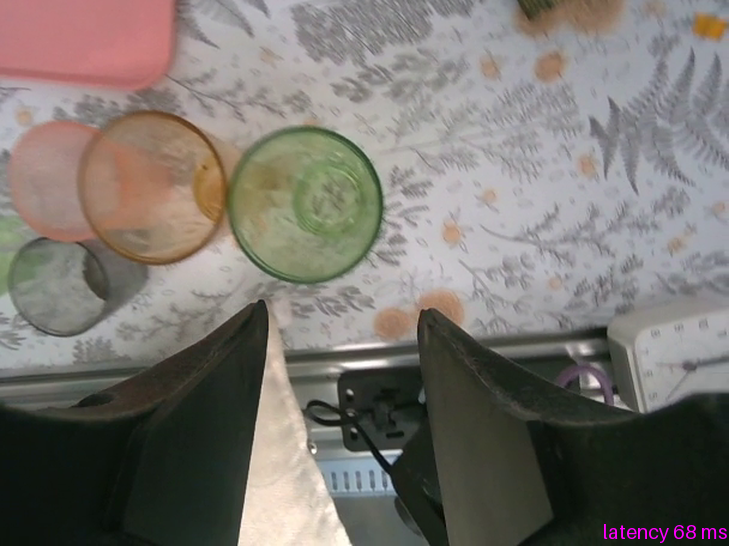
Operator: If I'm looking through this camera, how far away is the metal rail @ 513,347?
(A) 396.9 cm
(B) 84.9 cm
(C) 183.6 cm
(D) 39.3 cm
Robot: D
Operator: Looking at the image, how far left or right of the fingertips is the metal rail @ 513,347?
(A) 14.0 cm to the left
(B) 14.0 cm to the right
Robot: B
